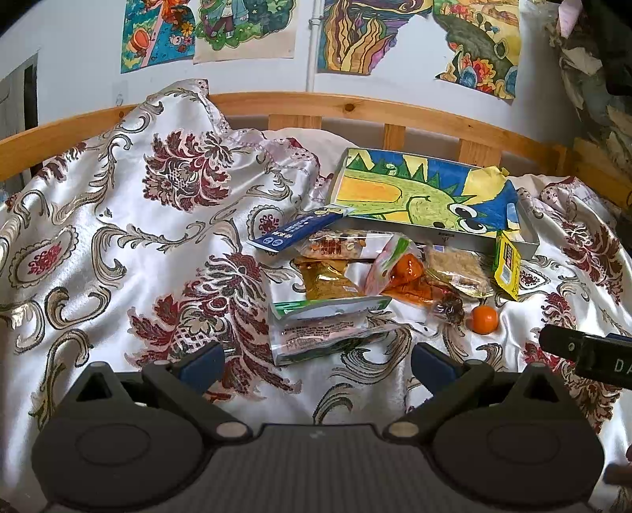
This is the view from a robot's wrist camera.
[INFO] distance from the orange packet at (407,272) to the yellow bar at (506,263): 0.15 m
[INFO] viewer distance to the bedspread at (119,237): 0.26 m
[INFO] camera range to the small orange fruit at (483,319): 0.26 m
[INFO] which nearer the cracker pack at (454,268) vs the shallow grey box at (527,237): the cracker pack
